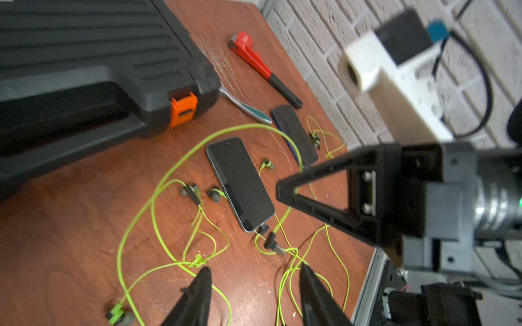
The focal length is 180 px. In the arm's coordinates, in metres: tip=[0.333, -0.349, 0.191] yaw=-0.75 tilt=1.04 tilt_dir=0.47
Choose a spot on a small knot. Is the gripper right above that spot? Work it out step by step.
Small knot: pixel (198, 263)
Where the gripper would land: (188, 269)
Gap right in the picture ≈ 0.012 m
Gap up in the picture ≈ 0.007 m
Picture right, in the arm's axes = (cos(yaw), sin(yaw)) = (cos(-0.75), sin(-0.75)) = (0.732, -0.682)
Picture up, in the arm's axes = (-sin(yaw), cos(yaw)) = (0.682, 0.732)
Move = gap right · picture right + gap up · picture up = 0.012 · (0.732, -0.682) + 0.007 · (0.682, 0.732) = (0.014, -0.003) m
New position = tip + move = (0.333, -0.349) + (0.014, -0.003) = (0.347, -0.352) m
Length of the move = √(0.014² + (-0.003)²) = 0.014 m
Lined up (within 0.02 m)? 0.014 < 0.02, so yes
